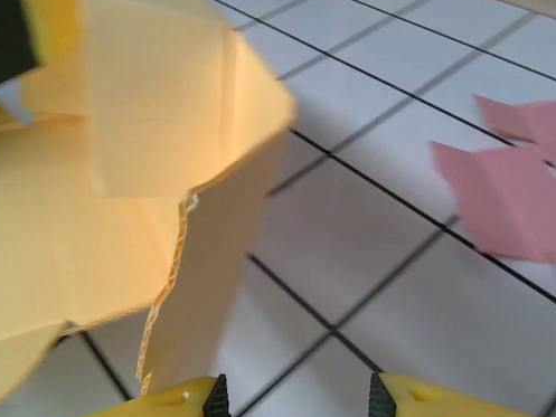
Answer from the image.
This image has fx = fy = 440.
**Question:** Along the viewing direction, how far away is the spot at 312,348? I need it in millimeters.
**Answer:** About 227 millimeters

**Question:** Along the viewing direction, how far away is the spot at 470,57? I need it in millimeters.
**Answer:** About 402 millimeters

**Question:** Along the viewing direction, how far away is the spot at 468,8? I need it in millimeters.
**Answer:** About 463 millimeters

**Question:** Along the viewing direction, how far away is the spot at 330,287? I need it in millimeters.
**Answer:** About 250 millimeters

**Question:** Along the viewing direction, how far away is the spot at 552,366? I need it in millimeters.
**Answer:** About 210 millimeters

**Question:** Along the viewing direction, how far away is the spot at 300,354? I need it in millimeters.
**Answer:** About 225 millimeters

